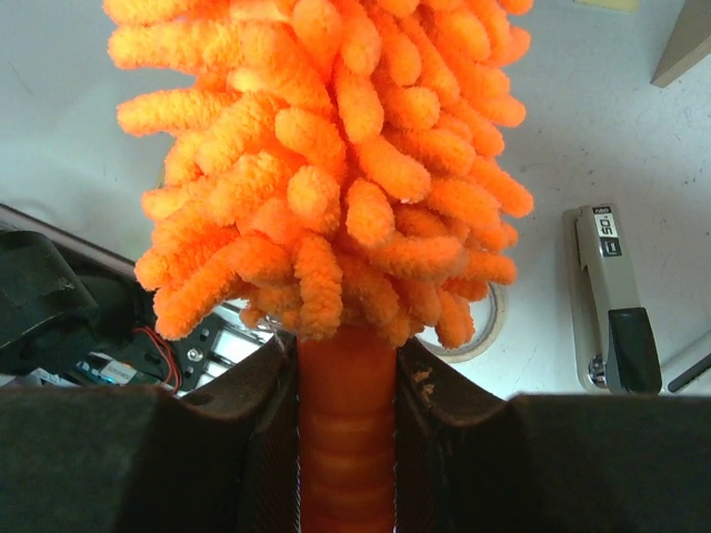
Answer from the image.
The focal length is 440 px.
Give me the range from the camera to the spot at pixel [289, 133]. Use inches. 3.1 in
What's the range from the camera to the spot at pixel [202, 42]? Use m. 0.077 m
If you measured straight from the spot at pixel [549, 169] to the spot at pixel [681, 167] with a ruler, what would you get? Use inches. 4.1 in
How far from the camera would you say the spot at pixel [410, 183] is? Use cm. 8.0 cm
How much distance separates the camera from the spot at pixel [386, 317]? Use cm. 9.2 cm
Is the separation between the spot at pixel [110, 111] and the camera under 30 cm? no
